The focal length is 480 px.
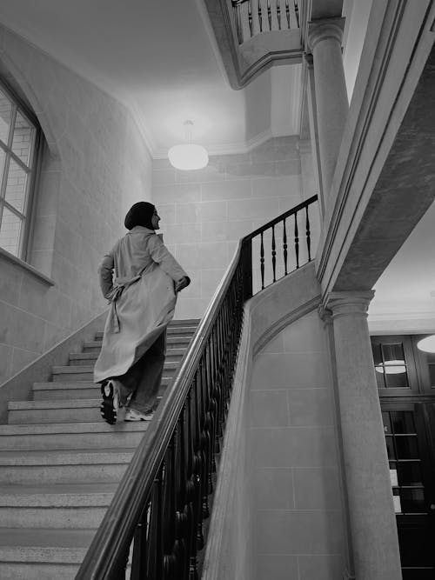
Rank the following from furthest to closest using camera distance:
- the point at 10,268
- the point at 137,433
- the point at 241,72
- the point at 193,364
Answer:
1. the point at 241,72
2. the point at 10,268
3. the point at 137,433
4. the point at 193,364

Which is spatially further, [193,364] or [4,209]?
[4,209]

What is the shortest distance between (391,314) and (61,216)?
5.93 meters

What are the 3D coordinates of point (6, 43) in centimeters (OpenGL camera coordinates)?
(-193, 225, -439)

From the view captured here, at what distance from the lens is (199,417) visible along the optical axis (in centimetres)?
226

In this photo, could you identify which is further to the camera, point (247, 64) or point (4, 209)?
point (247, 64)

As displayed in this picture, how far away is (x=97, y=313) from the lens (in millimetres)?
5926

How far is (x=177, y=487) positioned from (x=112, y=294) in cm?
193

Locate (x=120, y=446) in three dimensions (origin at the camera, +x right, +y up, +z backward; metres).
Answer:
(-0.62, -1.00, -3.07)

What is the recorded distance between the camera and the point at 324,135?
4.98 metres

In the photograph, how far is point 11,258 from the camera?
159 inches

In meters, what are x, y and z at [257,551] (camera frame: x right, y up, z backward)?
(0.41, -2.65, -4.85)

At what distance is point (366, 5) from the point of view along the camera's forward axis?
591 centimetres

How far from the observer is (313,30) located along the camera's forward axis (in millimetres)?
5297

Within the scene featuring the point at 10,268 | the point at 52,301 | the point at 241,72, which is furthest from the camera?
the point at 241,72

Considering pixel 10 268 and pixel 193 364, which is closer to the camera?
pixel 193 364

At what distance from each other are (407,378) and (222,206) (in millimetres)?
4416

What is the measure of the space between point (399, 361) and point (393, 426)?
45.0 inches

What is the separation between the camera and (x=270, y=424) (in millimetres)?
5340

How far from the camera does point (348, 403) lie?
184 inches

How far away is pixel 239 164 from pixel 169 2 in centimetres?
379

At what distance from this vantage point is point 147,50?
228 inches

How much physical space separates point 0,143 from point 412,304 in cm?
688
